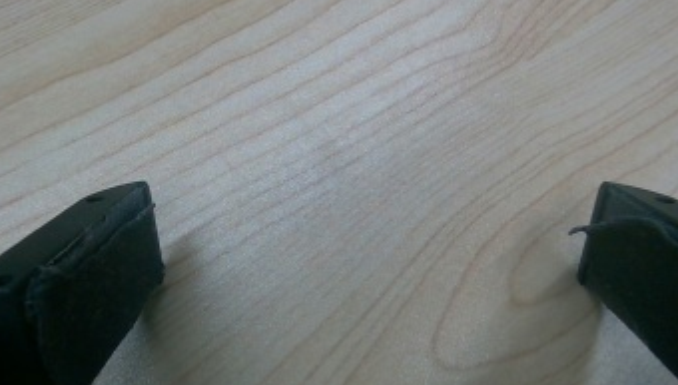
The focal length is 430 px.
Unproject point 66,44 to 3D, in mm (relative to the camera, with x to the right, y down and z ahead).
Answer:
(-79, -43, 125)

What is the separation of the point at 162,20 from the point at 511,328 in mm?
126

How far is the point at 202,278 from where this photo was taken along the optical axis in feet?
0.318

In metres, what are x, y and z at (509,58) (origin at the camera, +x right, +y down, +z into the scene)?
(0.049, -0.038, 0.125)

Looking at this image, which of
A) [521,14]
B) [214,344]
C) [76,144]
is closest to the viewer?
[214,344]

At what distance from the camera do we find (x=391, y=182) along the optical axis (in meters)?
0.108

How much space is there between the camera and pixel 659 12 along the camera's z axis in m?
0.133

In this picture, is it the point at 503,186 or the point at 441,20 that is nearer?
the point at 503,186

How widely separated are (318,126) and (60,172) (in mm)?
66

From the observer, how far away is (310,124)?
0.115m

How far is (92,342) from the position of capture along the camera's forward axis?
0.216 feet

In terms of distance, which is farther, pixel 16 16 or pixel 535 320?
pixel 16 16

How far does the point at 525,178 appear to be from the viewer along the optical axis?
109 mm

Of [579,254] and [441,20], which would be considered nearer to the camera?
[579,254]

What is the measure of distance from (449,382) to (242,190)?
64mm

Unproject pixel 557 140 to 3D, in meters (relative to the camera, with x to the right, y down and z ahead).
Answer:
(0.057, -0.013, 0.113)

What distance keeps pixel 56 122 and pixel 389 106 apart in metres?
0.088

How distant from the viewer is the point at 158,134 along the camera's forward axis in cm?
11.3

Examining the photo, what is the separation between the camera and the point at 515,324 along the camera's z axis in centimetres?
9.3

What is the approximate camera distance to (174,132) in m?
0.113

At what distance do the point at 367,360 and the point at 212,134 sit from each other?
0.222ft

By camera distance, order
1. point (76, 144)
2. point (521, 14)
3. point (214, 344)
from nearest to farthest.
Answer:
point (214, 344)
point (76, 144)
point (521, 14)

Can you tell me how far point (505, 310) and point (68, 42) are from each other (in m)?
0.138
